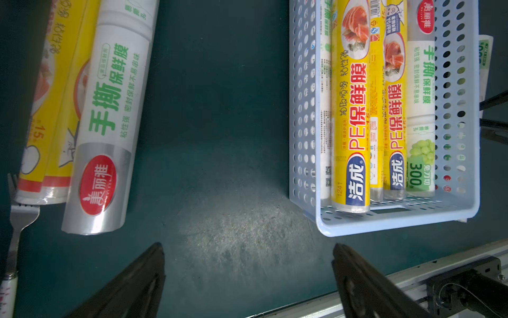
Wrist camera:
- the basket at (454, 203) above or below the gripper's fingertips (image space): above
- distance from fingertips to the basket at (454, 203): 13.2 inches
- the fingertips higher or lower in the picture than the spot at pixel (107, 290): higher
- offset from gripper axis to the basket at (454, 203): 11.6 inches to the right, 3.5 inches down
